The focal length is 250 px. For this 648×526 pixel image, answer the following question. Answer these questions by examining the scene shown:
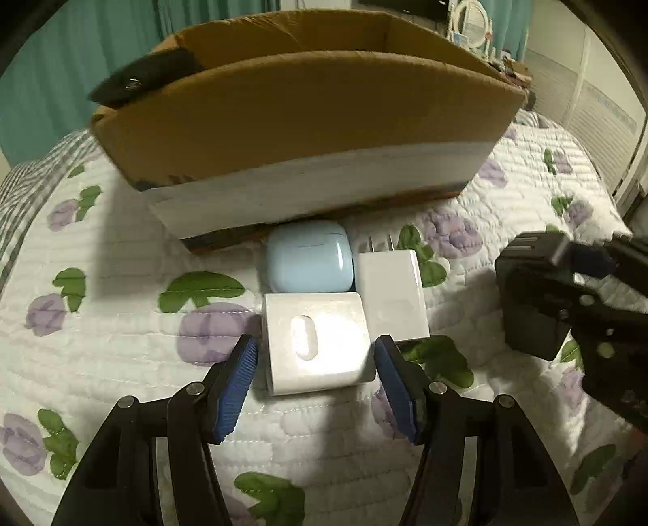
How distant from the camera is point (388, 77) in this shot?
2.67 inches

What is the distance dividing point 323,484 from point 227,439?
5.2 centimetres

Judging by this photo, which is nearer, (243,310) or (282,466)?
(282,466)

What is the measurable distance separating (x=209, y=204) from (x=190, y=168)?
2.5 cm

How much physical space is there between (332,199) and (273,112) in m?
0.06

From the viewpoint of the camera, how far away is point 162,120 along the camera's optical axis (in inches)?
2.36

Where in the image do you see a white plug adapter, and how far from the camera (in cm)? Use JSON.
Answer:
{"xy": [391, 295], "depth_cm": 13.0}

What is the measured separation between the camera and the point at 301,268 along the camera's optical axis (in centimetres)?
13.4

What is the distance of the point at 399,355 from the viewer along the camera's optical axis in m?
0.10

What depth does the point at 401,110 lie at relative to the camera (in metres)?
0.08

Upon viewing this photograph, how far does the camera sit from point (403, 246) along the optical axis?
15.4 cm

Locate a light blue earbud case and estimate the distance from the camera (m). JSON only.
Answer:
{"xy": [310, 263], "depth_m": 0.135}

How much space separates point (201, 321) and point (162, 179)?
7.9cm

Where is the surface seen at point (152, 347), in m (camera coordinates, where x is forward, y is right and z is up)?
(0.115, -0.091, -0.039)

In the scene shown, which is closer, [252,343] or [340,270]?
[252,343]

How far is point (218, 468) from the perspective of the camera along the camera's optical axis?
88 millimetres

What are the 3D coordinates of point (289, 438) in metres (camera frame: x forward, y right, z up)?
(0.103, -0.012, -0.079)

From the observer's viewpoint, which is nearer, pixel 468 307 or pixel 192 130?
pixel 192 130

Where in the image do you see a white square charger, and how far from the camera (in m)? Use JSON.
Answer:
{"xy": [318, 342], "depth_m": 0.112}

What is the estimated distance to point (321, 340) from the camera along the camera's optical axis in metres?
0.11
